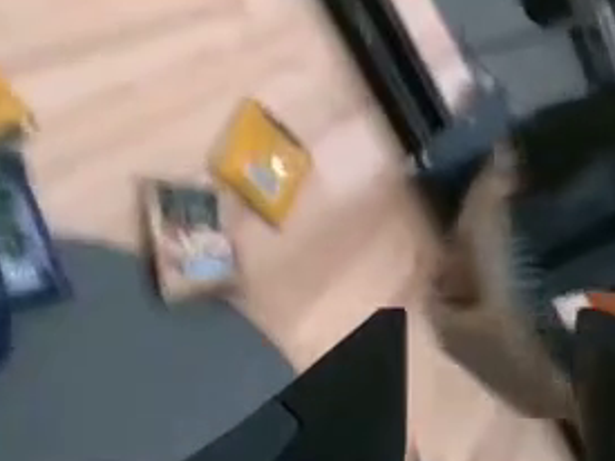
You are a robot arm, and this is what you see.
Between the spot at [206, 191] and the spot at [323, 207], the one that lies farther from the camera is the spot at [323, 207].
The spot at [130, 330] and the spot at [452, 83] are 18 inches apart.
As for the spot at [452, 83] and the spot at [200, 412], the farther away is the spot at [452, 83].
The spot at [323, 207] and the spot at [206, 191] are 4 inches apart.
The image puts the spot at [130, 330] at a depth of 16 inches.
